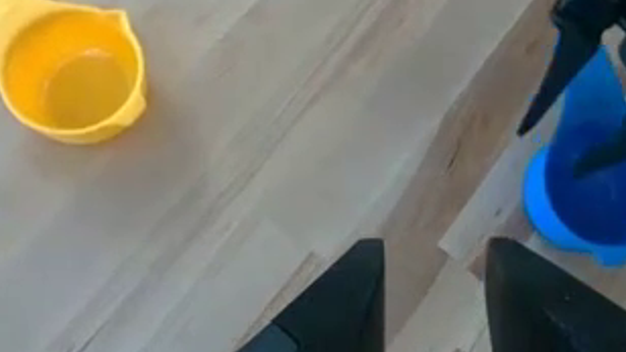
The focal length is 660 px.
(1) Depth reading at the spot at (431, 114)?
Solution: 40.5 centimeters.
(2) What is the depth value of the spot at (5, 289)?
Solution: 36.7 centimeters.
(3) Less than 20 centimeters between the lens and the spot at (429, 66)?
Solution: No.
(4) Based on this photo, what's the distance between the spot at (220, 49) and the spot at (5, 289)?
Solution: 17.7 centimeters.
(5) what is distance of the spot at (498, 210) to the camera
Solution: 39.5 centimeters.
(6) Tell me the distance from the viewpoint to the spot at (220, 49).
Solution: 40.5 centimeters.
